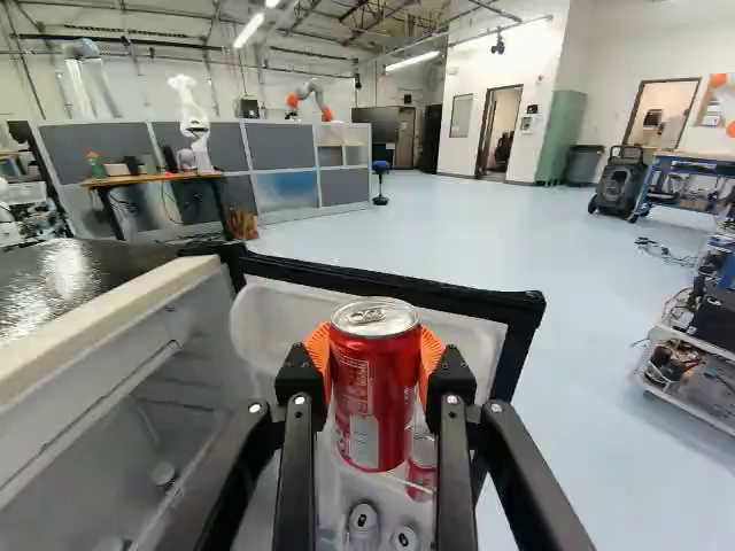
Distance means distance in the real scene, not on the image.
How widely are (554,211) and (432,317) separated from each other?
16.527 feet

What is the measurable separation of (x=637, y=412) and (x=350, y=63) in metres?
8.962

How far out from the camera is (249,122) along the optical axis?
314.2 cm

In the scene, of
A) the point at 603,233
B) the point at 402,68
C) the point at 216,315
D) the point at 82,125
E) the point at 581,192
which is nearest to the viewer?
the point at 216,315

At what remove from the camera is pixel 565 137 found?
5855 mm

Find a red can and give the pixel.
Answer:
[424, 465]

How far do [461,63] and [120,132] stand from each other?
7.303m

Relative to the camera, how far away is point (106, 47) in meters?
5.361

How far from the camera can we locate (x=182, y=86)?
223.1 cm

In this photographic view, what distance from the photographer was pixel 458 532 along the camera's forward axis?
0.258 feet

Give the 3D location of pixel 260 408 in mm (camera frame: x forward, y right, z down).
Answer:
(123, -53, 53)

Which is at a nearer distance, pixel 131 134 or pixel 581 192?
pixel 131 134

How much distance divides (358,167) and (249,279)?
4.111 m

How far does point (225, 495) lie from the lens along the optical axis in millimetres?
90

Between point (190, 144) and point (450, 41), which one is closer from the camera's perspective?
point (190, 144)

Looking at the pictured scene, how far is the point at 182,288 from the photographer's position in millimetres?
376

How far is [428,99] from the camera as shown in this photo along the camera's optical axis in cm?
782.1

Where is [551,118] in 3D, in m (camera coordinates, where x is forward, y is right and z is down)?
(5.488, 3.477, -3.444)
